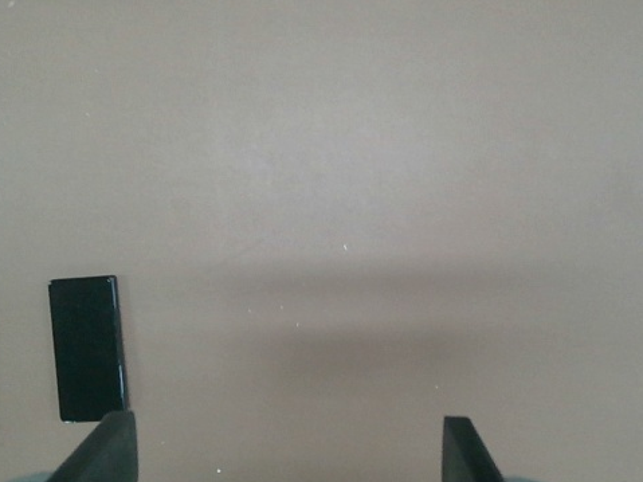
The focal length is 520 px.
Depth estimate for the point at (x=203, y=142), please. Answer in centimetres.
55.0 cm.

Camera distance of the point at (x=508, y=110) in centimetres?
53.9 cm.

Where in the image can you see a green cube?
Green cube not visible.

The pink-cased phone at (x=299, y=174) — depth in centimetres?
Not found.

